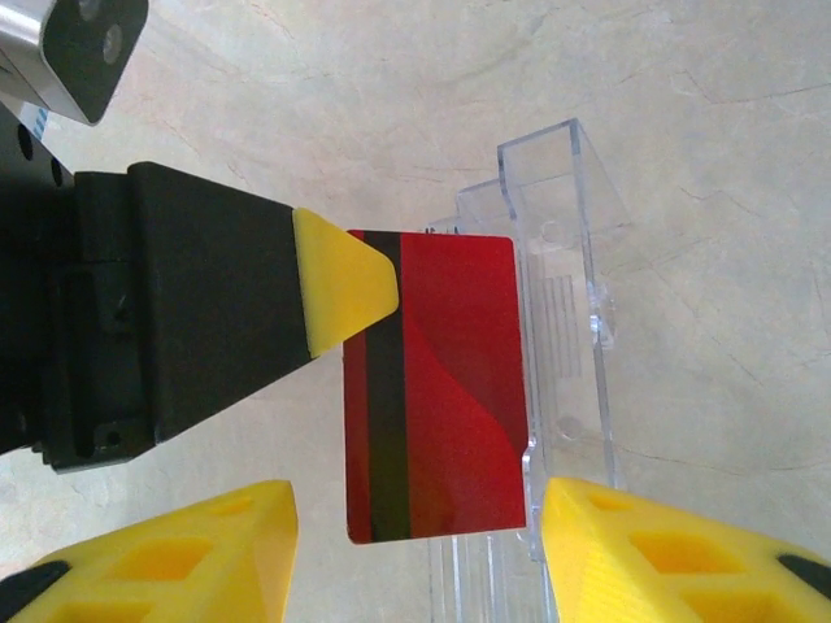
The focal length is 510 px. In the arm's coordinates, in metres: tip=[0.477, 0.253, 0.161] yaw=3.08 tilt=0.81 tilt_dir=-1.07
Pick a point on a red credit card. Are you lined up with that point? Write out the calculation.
Red credit card: pixel (434, 388)
Spot straight below the gripper: (522, 473)
Offset right in the image ≈ -0.021 m
Offset up in the image ≈ 0.024 m
Image right, in the arm's axes = (cos(yaw), sin(yaw)) = (cos(3.08), sin(3.08)) = (-0.998, 0.062)
Image up, in the arm's axes = (-sin(yaw), cos(yaw)) = (-0.062, -0.998)
Move = offset right × image right + offset up × image up = -0.021 × (-0.998, 0.062) + 0.024 × (-0.062, -0.998) = (0.019, -0.025) m
New position = tip + move = (0.477, 0.253) + (0.019, -0.025) = (0.496, 0.228) m
Distance to move = √(0.019² + (-0.025)²) = 0.031 m
Lined up (within 0.02 m)? 0.031 ≥ 0.02, so no
